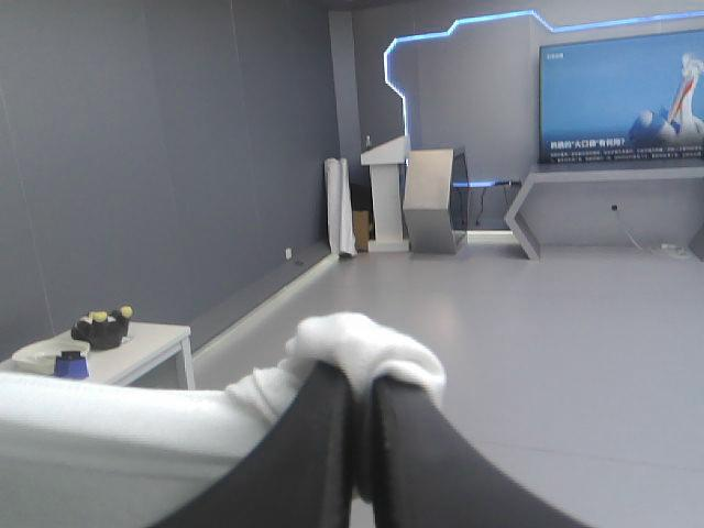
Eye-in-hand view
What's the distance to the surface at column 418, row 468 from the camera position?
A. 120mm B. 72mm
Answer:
B. 72mm
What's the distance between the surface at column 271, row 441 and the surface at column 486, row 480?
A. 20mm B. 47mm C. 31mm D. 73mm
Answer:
C. 31mm
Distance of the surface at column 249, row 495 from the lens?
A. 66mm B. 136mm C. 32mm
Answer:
A. 66mm
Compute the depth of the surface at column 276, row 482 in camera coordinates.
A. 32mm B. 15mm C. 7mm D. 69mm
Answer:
D. 69mm
